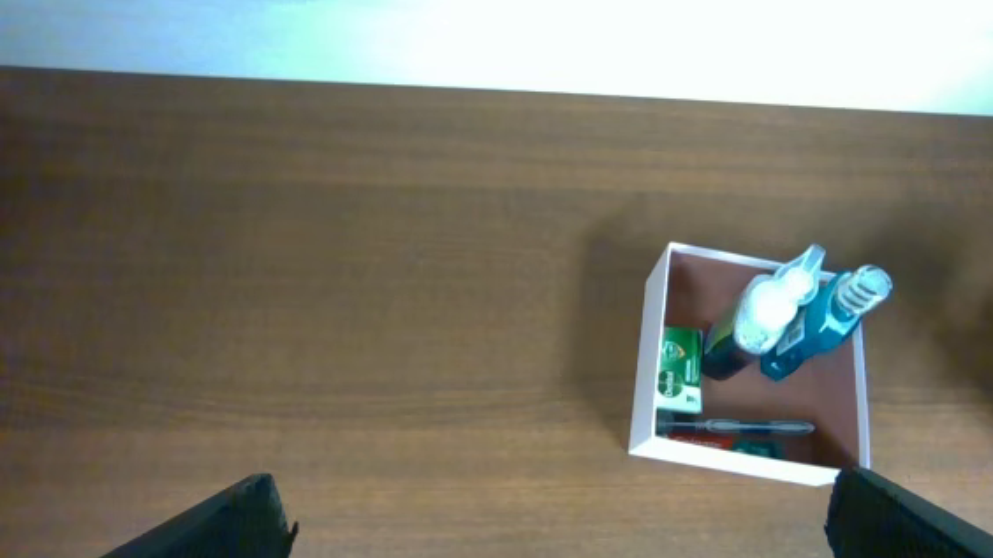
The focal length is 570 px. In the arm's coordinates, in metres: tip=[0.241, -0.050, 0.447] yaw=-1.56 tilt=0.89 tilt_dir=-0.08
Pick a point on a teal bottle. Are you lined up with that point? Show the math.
Teal bottle: at (823, 324)
Going straight down, the gripper lands at: (504, 549)
Error right in the image ≈ 0.259 m
Error up in the image ≈ 0.176 m
Image right, in the arm's axes = (cos(yaw), sin(yaw)) = (cos(-1.56), sin(-1.56)) = (0.011, -1.000)
Image up, in the arm's axes = (-sin(yaw), cos(yaw)) = (1.000, 0.011)
Move = error right × image right + error up × image up = 0.259 × (0.011, -1.000) + 0.176 × (1.000, 0.011) = (0.179, -0.257) m
Target = tip + move = (0.241, -0.050) + (0.179, -0.257) = (0.420, -0.307) m
Distance to move = √(0.179² + (-0.257)²) = 0.313 m
Lined up (within 0.02 m)? 0.313 ≥ 0.02, so no
